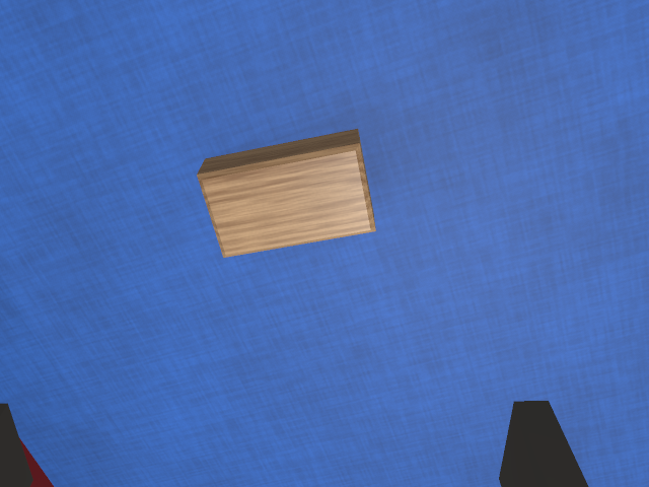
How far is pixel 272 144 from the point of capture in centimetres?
19.1

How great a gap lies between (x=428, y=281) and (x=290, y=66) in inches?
3.37

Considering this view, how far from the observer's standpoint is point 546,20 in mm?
173

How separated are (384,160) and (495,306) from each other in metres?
0.067

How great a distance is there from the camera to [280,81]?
182 millimetres

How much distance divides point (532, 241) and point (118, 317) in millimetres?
147

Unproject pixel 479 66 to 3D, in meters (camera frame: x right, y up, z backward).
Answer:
(0.044, 0.051, -0.179)

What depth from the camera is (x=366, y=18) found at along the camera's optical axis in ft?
0.569

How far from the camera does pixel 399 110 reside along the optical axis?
186 millimetres

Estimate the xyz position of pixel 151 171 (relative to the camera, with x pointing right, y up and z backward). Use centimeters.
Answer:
(-5.5, 2.3, -19.6)

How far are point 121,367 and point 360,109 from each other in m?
0.133

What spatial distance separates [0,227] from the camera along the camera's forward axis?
20.7 centimetres

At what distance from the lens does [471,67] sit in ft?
0.589

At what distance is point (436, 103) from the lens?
185 millimetres
